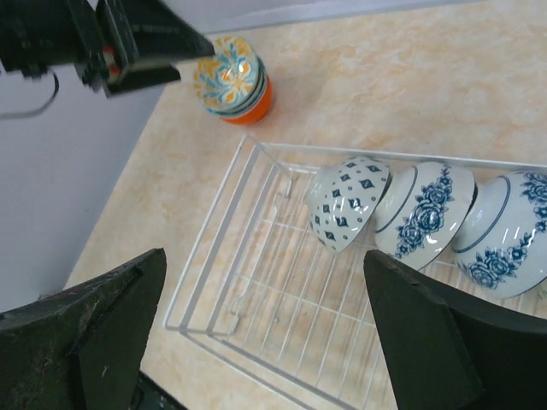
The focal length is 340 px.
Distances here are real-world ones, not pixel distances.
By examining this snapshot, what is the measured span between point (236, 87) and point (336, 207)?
13.51 inches

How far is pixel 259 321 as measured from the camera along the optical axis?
0.471 m

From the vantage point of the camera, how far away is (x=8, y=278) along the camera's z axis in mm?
694

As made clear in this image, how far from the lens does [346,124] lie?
0.523 meters

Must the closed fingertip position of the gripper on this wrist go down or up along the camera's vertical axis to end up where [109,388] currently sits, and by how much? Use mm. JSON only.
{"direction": "down", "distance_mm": 33}

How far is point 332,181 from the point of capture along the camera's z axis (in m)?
0.338

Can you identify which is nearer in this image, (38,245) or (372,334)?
(372,334)

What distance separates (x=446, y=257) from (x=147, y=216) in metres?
0.539

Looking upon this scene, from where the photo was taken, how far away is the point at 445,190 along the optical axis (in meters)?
0.282

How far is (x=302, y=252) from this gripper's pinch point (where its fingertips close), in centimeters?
33.5

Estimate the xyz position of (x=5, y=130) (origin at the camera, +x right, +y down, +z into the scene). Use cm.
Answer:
(-51.7, -15.0, 63.9)

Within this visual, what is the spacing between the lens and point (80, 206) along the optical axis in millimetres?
780

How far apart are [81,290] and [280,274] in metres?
0.399

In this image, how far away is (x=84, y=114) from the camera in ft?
2.444

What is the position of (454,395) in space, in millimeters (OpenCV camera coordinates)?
(43, 45, 79)

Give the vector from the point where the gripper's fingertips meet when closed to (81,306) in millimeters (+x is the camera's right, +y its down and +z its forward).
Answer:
(-45, 5, -65)

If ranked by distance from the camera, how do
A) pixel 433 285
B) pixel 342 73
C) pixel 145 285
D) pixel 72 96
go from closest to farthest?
pixel 433 285
pixel 145 285
pixel 342 73
pixel 72 96

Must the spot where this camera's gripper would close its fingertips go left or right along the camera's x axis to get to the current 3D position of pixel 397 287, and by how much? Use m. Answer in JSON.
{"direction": "right", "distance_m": 0.045}

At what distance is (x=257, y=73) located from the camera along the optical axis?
20.85 inches

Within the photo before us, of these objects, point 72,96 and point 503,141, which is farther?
point 72,96

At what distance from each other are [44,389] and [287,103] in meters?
0.582

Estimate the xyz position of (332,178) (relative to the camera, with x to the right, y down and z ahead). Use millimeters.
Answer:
(61, -29, 341)

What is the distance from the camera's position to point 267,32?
0.708 m

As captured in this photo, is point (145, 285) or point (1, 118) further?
point (1, 118)

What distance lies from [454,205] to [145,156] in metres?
0.656

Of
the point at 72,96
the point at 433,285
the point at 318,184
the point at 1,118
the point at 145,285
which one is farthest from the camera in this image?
the point at 72,96

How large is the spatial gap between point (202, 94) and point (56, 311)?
1.723 ft
